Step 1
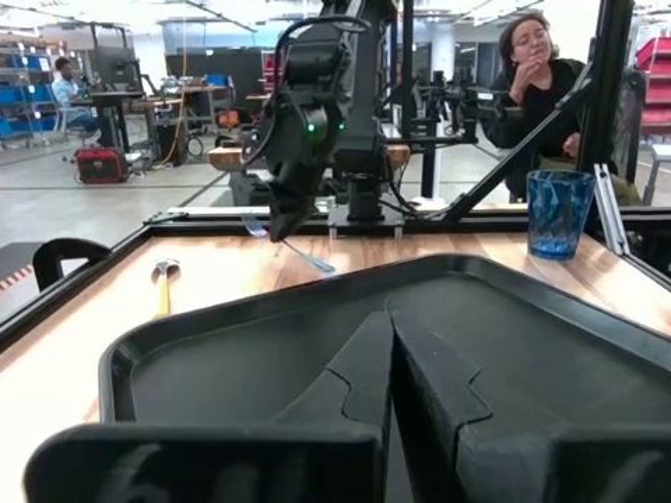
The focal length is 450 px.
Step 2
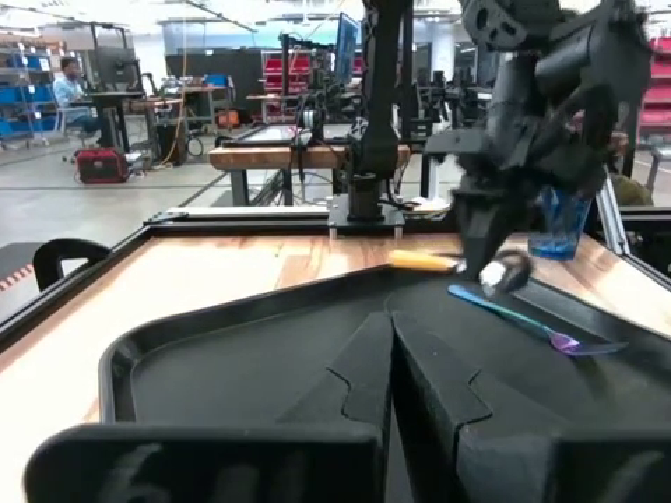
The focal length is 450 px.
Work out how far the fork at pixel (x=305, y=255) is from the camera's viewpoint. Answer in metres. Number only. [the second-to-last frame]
0.68
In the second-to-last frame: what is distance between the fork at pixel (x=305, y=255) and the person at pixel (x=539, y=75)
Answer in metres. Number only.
1.24
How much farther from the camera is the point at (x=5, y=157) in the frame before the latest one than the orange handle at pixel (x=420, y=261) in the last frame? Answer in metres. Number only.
4.89
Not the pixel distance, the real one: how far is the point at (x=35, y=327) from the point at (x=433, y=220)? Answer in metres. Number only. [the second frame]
0.57
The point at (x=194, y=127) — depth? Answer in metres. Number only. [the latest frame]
5.43
